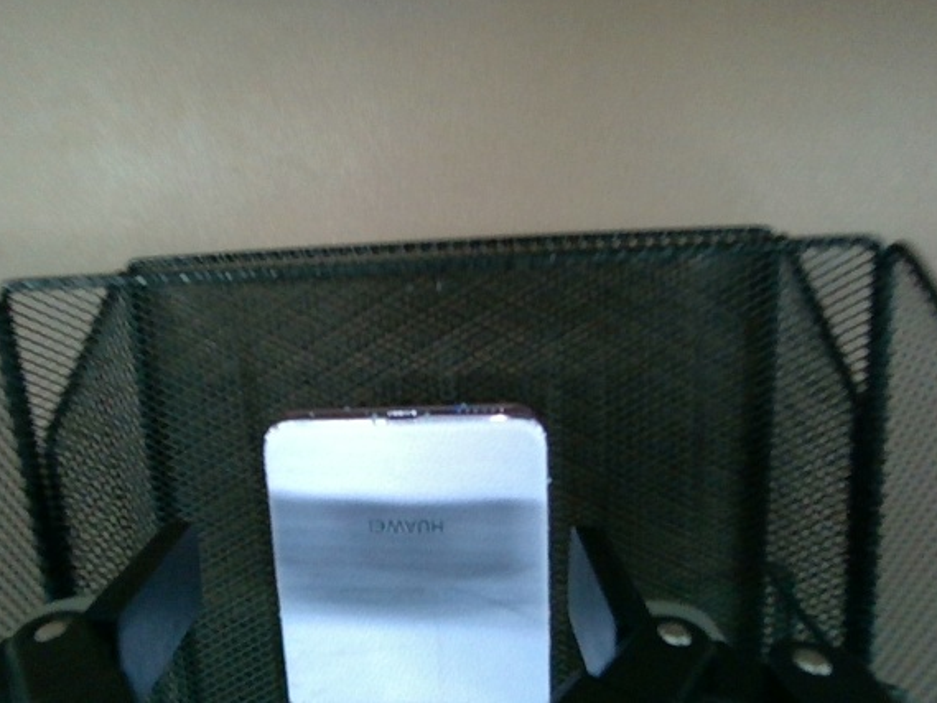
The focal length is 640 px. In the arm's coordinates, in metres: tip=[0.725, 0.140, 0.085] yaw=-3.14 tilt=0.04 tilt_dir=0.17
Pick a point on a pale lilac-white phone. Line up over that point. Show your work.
Pale lilac-white phone: pixel (404, 572)
Where the gripper would land: (391, 538)
Offset right in the picture ~ 0.003 m
Offset up in the picture ~ -0.010 m
Picture right, in the arm's axes = (cos(yaw), sin(yaw)) = (cos(-3.14), sin(-3.14)) = (-1.000, -0.002)
Picture up, in the arm's axes = (-sin(yaw), cos(yaw)) = (0.002, -1.000)
Move = offset right * picture right + offset up * picture up = 0.003 * (-1.000, -0.002) + (-0.010) * (0.002, -1.000) = (-0.003, 0.010) m
Target = tip + move = (0.725, 0.140) + (-0.003, 0.010) = (0.722, 0.150) m
Length of the move = sqrt((-0.003)**2 + 0.010**2) = 0.010 m
Lined up before moving (within 0.02 m)? 0.010 < 0.02, so yes
